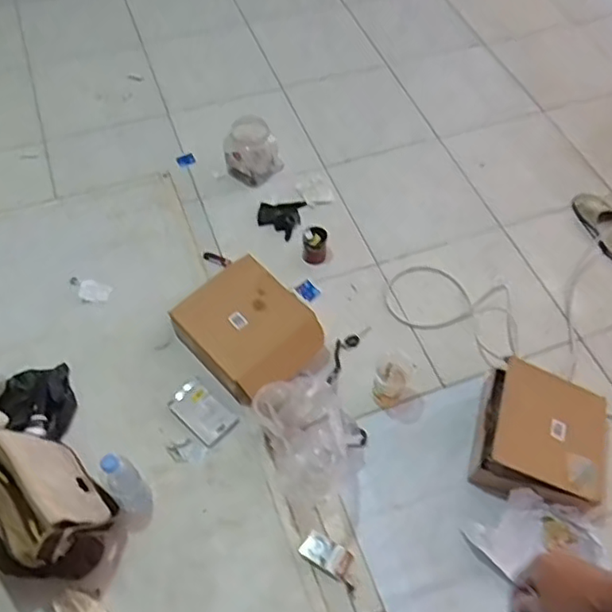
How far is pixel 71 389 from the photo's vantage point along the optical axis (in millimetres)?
1443

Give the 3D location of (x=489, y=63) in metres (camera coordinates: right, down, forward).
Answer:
(0.609, -0.801, 2.002)

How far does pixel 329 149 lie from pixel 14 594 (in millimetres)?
1458

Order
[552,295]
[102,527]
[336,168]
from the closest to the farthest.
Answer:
1. [102,527]
2. [552,295]
3. [336,168]

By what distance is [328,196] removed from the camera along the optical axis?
180.3 cm

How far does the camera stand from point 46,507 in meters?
1.093

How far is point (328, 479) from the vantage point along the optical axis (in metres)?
1.218

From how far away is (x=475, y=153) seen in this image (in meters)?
1.933

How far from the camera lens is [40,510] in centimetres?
109.1

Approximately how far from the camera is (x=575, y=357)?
1543mm

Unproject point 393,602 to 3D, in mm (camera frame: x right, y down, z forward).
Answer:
(178, 601, 1224)

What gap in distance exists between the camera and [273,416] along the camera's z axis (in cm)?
123.4

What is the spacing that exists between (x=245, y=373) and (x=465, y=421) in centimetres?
53.0

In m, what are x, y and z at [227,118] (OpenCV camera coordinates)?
(-0.253, -0.605, 1.956)

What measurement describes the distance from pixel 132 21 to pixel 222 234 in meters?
1.035

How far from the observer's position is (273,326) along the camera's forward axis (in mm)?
1449

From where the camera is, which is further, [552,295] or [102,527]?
[552,295]

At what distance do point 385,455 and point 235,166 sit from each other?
925mm

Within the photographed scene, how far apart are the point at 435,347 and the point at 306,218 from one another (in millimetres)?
539

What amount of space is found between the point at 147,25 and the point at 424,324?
1.509 metres

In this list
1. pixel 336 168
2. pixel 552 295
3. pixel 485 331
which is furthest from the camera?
pixel 336 168

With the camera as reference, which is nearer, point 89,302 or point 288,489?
point 288,489

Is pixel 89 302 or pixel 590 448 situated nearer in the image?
pixel 590 448
